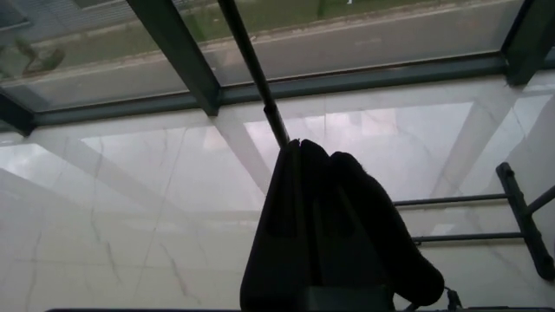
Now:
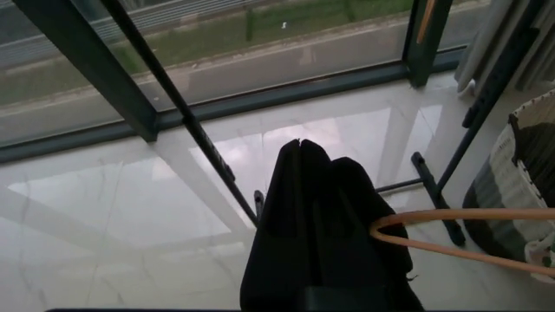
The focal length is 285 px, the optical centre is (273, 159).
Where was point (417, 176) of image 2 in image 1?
[501, 190]
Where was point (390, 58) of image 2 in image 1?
[486, 48]
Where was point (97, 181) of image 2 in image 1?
[160, 148]
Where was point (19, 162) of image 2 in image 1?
[95, 121]
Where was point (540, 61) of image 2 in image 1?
out of view
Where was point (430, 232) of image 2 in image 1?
[511, 259]
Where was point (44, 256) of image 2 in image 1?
[111, 211]
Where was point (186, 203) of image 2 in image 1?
[241, 182]
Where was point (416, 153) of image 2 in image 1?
[504, 164]
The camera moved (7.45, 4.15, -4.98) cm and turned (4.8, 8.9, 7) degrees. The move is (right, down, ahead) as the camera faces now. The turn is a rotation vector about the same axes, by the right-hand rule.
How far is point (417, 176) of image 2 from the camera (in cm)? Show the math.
In image 1: (501, 190)
Lens distortion: small
Without the rotation = (501, 190) rotated by (-4.8, -8.9, -7) degrees = (441, 187)
Parallax in x = 441 - 417 = 24 px
Pixels from centre = 441 - 273 = 168 px
Depth = (focal length * move right - pixels from centre * move ahead) / parallax = (285 * 7.45 - 168 * (-4.98)) / 24 = (2123.25 - (-836.64)) / 24 = 2959.89 / 24 = 123.3 cm
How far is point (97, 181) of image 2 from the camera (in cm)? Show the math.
In image 1: (160, 148)
Lens distortion: small
Without the rotation = (160, 148) rotated by (-4.8, -8.9, -7) degrees = (106, 190)
Parallax in x = 106 - 97 = 9 px, too small to triangulate
Estimated depth: about 148.5 cm
